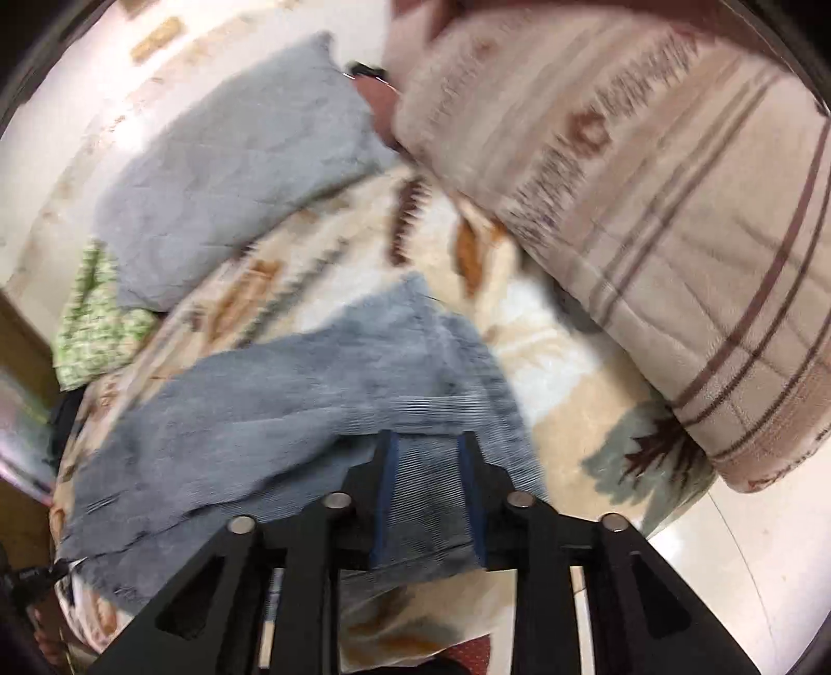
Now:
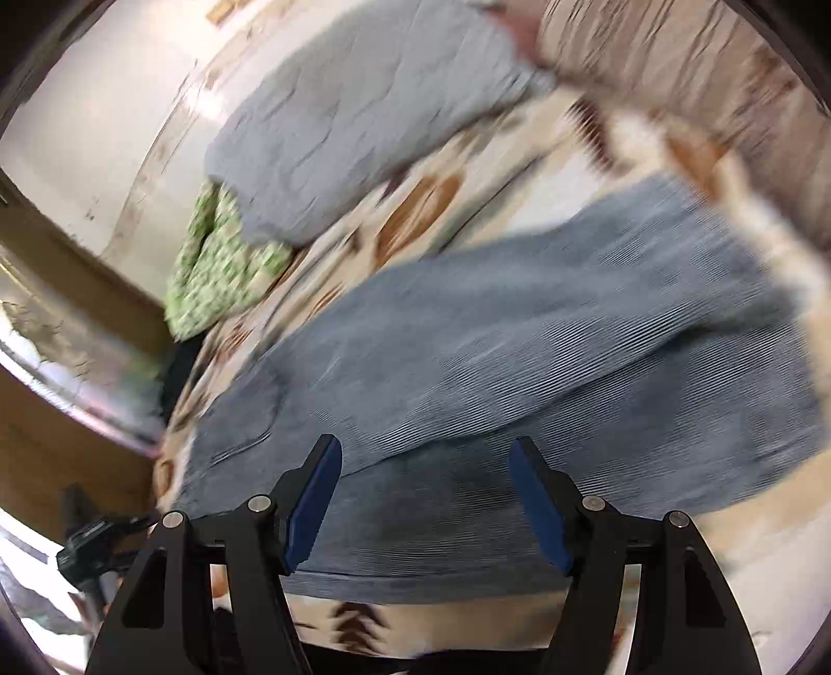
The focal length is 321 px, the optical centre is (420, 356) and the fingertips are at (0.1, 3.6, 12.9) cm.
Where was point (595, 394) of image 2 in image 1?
[305, 483]
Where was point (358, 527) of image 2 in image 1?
[182, 567]
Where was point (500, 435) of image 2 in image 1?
[242, 503]
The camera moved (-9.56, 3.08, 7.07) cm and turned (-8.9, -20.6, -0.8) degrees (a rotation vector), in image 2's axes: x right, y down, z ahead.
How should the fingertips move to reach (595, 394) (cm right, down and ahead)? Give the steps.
Match in image 1: (305, 483)
Lens distortion: too large to triangulate
Depth ≈ 14.4 cm
Right of the camera ≈ 8.8 cm
Down from the camera ≈ 2.0 cm
From the fingertips = (right, down, depth) − fingertips = (8.8, 2.0, 14.4) − (0.1, 3.6, 12.9) = (8.7, -1.6, 1.5) cm
Between the fingers? no
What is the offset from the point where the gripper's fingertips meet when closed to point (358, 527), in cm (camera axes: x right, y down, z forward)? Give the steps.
Match in image 1: (182, 567)
Lens distortion: too large to triangulate
Depth ≈ 19.5 cm
Right of the camera ≈ -4.3 cm
Down from the camera ≈ 11.8 cm
From the fingertips = (right, down, depth) − fingertips = (-4.3, 11.8, 19.5) − (0.1, 3.6, 12.9) = (-4.4, 8.2, 6.6) cm
Between the fingers? no
